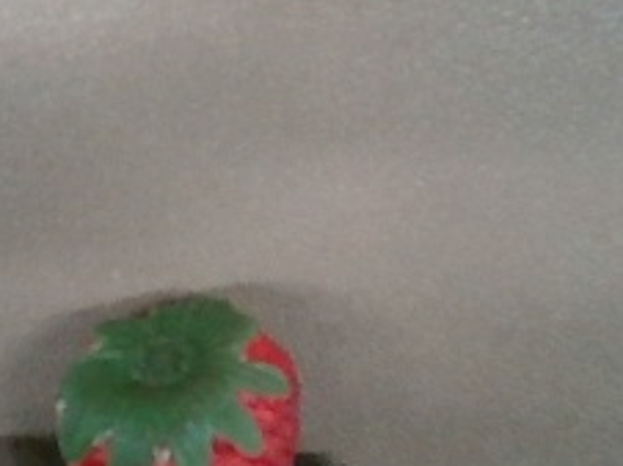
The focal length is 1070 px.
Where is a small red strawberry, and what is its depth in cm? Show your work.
Pixel: (177, 412)
Edge pixels: (59, 421), (299, 421)
Span in pixels = 299 - 59 = 240 px
Physical span ≈ 3.1 cm
Depth = focal length * physical span / span in pixels = 1070 * 3.1 / 240 = 13.8 cm
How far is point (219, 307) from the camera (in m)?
0.15
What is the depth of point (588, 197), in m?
0.15
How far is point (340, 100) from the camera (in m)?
0.15
